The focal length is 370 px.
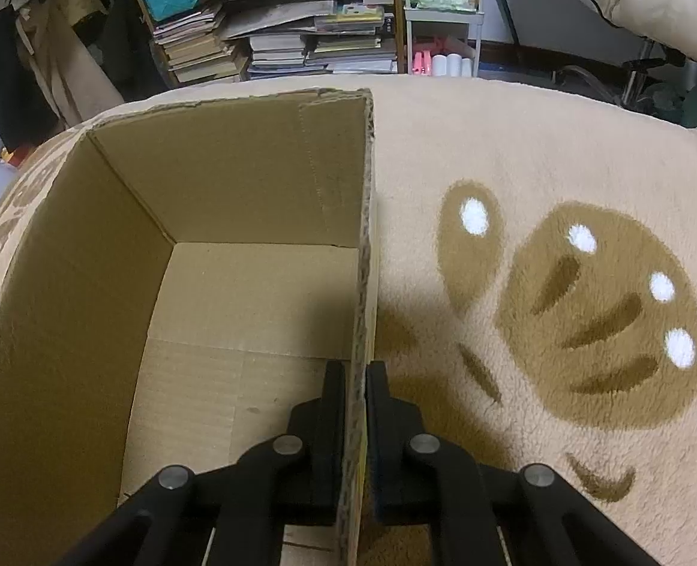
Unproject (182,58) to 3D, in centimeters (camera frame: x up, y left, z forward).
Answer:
(63.1, 47.4, 82.8)

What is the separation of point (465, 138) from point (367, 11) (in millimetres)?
790

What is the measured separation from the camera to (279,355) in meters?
0.19

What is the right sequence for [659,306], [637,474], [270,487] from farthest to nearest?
1. [659,306]
2. [637,474]
3. [270,487]

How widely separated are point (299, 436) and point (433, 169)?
220 mm

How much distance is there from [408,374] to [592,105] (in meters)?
0.34

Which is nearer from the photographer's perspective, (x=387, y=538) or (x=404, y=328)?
(x=387, y=538)

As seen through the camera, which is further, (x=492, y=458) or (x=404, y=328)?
(x=404, y=328)

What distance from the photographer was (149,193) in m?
0.18

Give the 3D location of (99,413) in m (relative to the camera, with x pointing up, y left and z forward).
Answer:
(-0.070, 0.133, 0.157)

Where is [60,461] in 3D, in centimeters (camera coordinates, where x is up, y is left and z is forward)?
(-8.8, 14.1, 12.4)

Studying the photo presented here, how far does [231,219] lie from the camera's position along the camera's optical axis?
0.20m

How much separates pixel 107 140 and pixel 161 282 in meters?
0.10

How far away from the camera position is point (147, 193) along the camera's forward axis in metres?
0.18

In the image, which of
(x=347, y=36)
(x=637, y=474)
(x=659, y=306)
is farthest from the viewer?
(x=347, y=36)

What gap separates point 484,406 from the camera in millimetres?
172

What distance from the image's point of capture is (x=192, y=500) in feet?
0.21

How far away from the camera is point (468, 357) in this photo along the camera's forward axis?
18.5 cm

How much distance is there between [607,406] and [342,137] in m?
0.19

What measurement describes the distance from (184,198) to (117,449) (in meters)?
0.15

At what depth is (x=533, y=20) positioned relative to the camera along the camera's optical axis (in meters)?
0.86

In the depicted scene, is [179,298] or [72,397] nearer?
[72,397]

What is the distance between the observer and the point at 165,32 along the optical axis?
74.2 cm
